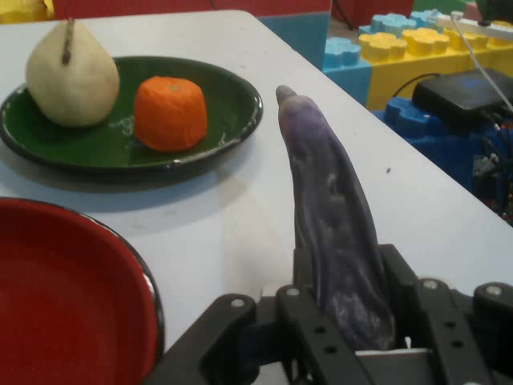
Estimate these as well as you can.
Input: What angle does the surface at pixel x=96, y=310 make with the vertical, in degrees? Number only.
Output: 64
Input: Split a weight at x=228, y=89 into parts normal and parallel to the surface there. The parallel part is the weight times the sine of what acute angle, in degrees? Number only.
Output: 42
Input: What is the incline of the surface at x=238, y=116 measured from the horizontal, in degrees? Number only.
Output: 39
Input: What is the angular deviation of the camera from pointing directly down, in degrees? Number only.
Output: 54
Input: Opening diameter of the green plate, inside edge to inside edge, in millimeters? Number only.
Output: 203
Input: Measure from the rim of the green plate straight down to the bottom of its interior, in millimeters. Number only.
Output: 30
